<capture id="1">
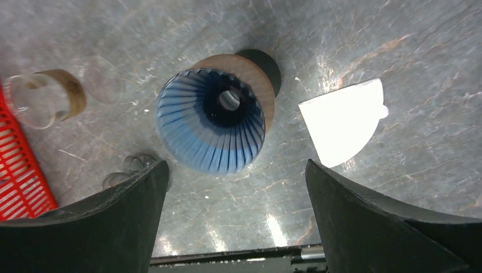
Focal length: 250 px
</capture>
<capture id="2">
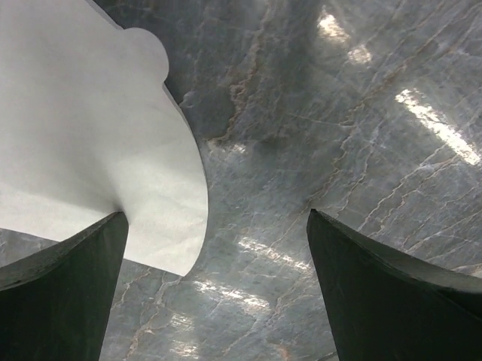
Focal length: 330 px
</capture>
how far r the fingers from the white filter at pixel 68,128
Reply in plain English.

Close to 0.072 m.

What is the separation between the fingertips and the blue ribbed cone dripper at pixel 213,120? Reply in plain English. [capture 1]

Estimated at 0.111 m.

